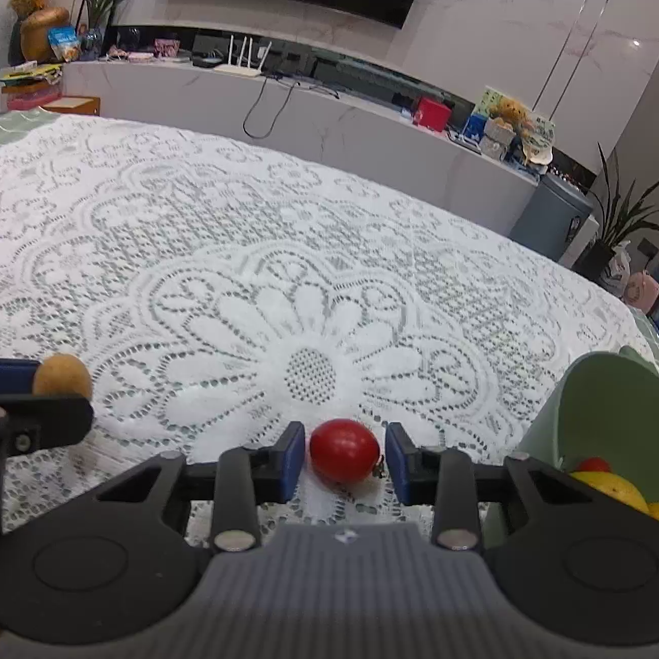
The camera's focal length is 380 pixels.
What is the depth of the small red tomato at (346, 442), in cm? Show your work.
Real size ≈ 2.8 cm
Edges: (329, 478), (357, 422)
Apparent size = √((357 - 329)² + (478 - 422)²) = 63 px
Depth = focal length · real size / apparent size = 380 · 2.8 / 63 = 16.9 cm
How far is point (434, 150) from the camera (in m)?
1.411
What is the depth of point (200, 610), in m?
0.038
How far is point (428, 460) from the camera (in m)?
0.102
